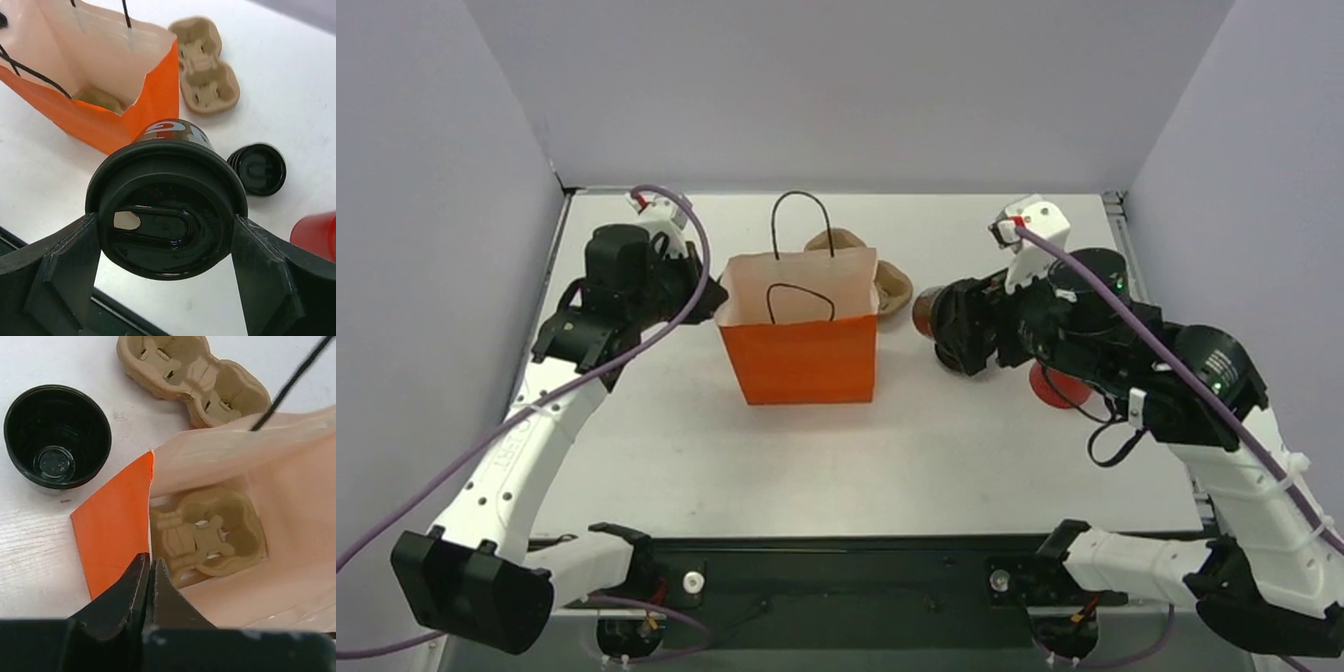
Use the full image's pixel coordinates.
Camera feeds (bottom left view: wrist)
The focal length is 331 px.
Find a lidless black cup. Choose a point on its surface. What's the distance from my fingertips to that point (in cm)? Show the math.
Where the fingertips would meet: at (150, 563), depth: about 14.9 cm
Lidless black cup: at (57, 437), depth: about 35.4 cm
Ahead = object depth - fingertip depth = 35.4 - 14.9 = 20.5 cm
Right of the fingertips: about -10.7 cm
Down from the fingertips: about -11.3 cm
Distance = sqrt(ahead^2 + right^2 + down^2) = sqrt(20.5^2 + (-10.7)^2 + (-11.3)^2) = 25.7 cm
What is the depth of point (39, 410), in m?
0.302
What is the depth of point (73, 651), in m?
0.040
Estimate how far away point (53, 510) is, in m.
0.377
